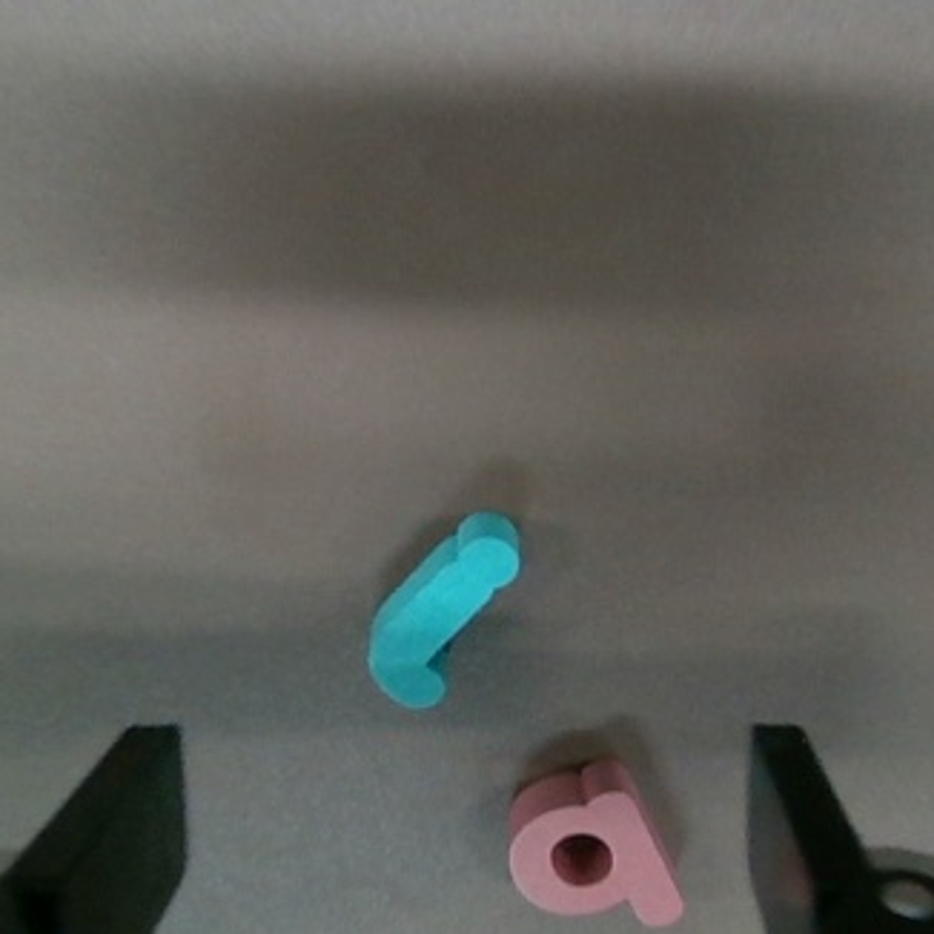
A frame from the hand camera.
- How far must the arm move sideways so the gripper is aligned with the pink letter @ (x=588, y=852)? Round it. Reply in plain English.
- To be in line with the pink letter @ (x=588, y=852), the fingertips should slide 2 cm right.
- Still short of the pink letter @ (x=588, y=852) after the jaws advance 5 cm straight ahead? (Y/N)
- N
